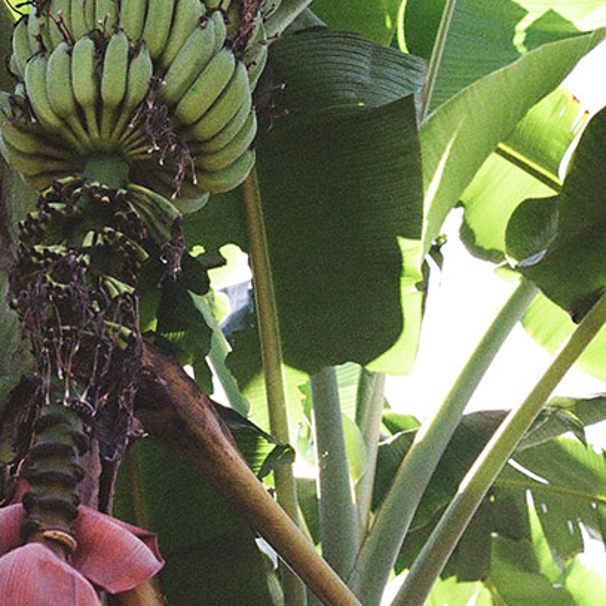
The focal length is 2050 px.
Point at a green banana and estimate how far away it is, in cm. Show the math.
Pixel: (113, 82)
Edge pixels: (106, 141), (121, 30)
Size in pixels = sqrt((121 - 106)**2 + (141 - 30)**2) = 112 px
Real size ~ 11.1 cm
Depth = focal length * real size / size in pixels = 2050 * 11.1 / 112 = 203.2 cm
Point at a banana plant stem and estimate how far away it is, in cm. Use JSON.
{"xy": [275, 526], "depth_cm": 210.1}
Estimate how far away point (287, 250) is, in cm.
271.5
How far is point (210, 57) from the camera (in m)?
2.090
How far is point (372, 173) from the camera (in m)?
2.661
